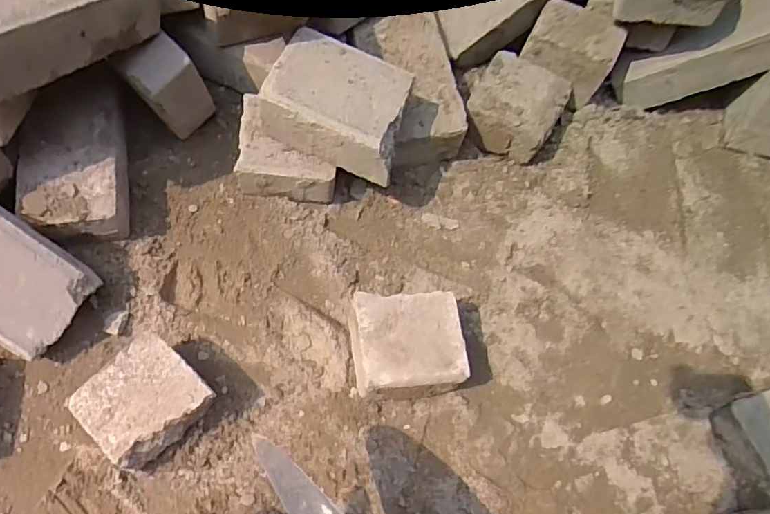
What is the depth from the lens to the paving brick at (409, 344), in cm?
56.8
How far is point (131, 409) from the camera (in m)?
0.503
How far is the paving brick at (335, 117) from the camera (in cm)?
59.5
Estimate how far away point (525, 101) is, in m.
0.651
